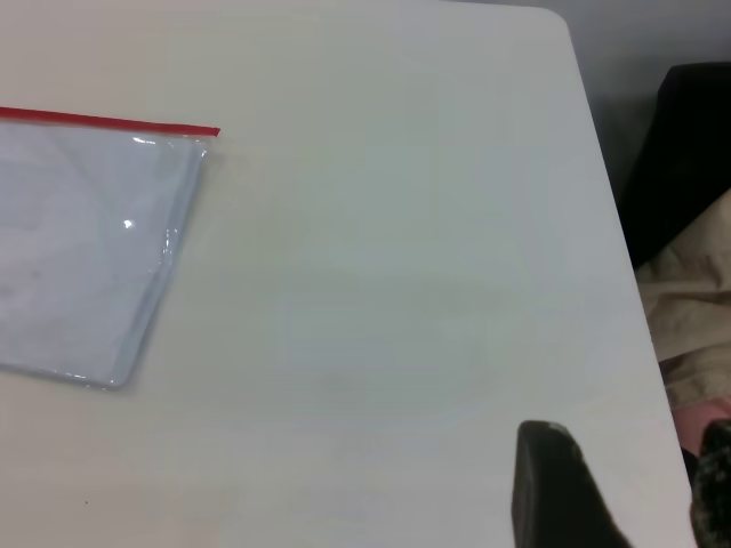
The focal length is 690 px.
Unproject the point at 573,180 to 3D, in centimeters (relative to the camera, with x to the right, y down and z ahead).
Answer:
(19.2, -8.9, 62.4)

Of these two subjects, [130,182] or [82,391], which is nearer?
[82,391]

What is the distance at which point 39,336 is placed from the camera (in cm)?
50.7

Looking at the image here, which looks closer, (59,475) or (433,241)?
(59,475)

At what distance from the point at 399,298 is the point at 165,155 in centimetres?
23.9

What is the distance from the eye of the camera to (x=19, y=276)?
530 mm

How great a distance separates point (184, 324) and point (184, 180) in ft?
0.448

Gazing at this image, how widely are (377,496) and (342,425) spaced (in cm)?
5.4

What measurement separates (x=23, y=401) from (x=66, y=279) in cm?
9.8

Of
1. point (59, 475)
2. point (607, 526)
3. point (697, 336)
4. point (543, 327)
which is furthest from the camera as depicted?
point (697, 336)

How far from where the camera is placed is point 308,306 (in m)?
0.537

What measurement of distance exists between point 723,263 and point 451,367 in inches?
13.10

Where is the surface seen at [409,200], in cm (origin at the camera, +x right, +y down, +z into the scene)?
(4.3, -6.9, 59.8)

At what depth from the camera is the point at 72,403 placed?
485mm

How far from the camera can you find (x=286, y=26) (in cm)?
70.0

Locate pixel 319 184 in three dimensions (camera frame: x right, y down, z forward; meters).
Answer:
(-0.035, -0.083, 0.600)

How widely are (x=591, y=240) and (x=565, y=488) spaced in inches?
20.67

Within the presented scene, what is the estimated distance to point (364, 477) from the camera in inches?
18.64

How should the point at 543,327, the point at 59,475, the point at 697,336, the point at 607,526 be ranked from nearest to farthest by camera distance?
1. the point at 607,526
2. the point at 59,475
3. the point at 543,327
4. the point at 697,336

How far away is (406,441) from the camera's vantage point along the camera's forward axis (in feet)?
1.602

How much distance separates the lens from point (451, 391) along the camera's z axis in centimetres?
51.1

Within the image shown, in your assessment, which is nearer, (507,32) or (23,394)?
(23,394)

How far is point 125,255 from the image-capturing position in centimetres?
54.7
